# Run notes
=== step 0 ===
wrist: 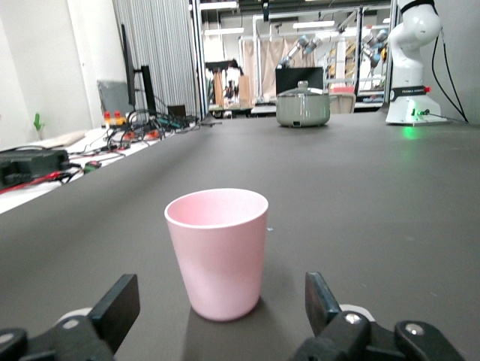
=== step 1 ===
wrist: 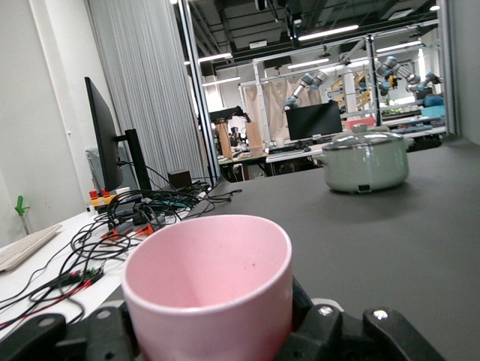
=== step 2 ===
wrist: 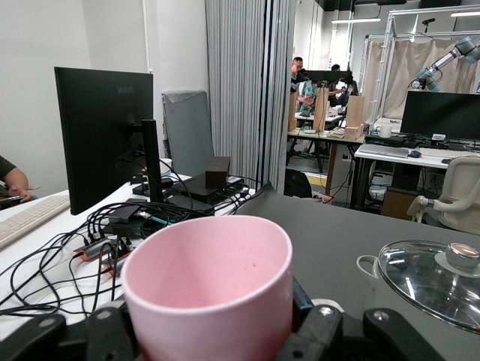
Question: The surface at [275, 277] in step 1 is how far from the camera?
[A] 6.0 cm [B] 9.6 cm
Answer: B

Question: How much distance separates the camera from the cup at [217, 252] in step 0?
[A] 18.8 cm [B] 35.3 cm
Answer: A

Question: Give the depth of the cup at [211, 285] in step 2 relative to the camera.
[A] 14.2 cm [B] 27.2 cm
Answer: A

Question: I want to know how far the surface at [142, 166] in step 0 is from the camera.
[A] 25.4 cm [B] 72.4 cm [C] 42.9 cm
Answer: B

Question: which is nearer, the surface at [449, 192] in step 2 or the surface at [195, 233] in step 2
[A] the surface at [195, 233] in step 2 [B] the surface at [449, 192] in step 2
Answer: A

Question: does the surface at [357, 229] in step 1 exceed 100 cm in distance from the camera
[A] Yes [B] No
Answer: B

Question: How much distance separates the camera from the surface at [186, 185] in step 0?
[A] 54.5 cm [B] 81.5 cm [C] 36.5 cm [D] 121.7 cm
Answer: A

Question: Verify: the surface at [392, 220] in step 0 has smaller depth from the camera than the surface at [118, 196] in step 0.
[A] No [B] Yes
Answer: B

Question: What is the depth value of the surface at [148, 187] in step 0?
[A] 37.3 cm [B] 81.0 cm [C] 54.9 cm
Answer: C

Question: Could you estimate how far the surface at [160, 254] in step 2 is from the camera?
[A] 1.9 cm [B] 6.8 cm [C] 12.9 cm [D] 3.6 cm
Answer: C

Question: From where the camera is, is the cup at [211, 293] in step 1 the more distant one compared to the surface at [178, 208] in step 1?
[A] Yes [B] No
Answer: B

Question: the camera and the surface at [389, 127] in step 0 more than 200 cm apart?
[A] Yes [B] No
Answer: B

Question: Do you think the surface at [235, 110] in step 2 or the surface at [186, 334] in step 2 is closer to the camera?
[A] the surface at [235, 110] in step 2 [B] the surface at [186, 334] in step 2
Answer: B

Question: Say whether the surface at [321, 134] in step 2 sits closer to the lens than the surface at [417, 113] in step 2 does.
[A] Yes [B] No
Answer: B

